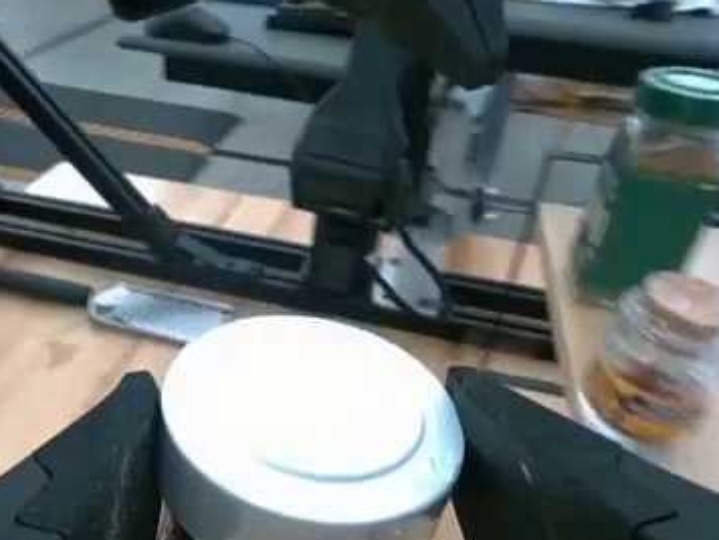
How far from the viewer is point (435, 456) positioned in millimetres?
90

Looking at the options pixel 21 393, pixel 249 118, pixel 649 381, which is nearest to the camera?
pixel 649 381

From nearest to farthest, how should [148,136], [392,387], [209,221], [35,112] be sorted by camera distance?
[392,387], [35,112], [209,221], [148,136]

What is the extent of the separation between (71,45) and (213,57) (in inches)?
132.76

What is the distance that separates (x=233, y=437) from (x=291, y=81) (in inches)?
32.84

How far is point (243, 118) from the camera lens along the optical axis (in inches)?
119.71

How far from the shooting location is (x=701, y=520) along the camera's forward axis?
0.066 m

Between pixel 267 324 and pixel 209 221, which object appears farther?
pixel 209 221

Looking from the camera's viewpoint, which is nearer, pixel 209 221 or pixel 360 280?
pixel 360 280

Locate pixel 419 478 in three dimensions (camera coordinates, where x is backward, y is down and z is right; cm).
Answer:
(-8.7, 2.7, 0.7)

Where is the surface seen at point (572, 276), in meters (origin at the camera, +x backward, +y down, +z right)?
(-0.360, 0.003, 0.107)

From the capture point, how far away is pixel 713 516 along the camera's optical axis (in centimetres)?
6.7

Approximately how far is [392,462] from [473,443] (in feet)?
0.046

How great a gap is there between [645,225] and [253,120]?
2.862 metres

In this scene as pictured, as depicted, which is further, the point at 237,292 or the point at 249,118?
the point at 249,118

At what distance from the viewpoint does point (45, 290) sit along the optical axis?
51.8 cm

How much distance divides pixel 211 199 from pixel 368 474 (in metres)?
0.645

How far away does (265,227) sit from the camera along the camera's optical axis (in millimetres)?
660

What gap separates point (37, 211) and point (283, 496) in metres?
0.615

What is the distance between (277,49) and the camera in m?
0.883

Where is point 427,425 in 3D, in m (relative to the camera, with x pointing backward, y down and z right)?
(-0.095, 0.022, 0.009)

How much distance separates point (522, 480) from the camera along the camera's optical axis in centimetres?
8.2

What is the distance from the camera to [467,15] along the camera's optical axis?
0.172m
